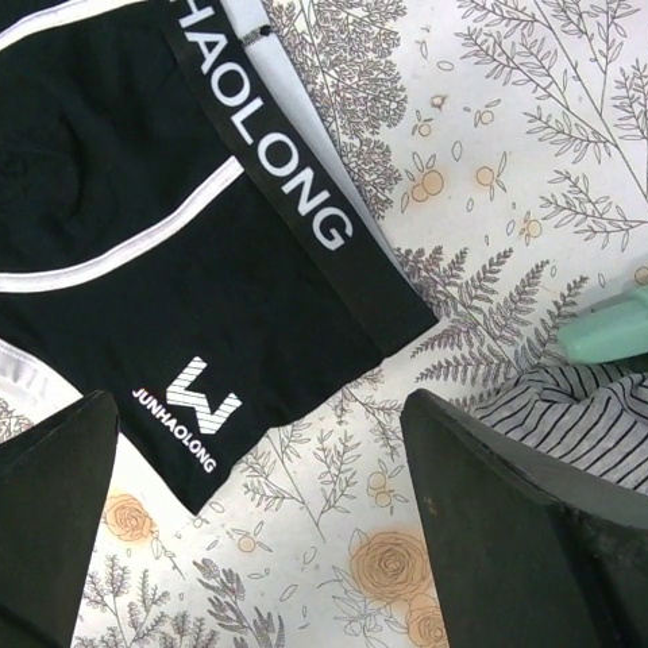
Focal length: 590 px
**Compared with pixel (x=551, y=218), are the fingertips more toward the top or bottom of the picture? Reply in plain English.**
The fingertips are closer to the bottom edge than pixel (x=551, y=218).

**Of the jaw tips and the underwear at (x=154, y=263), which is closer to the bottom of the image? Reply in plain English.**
The jaw tips are closer to the bottom edge than the underwear at (x=154, y=263).

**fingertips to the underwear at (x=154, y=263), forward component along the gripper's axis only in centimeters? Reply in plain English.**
Roughly 12.8 centimetres.

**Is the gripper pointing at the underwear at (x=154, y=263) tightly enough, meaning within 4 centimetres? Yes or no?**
No.

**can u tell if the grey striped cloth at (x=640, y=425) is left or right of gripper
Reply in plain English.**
Right, judging by the image.

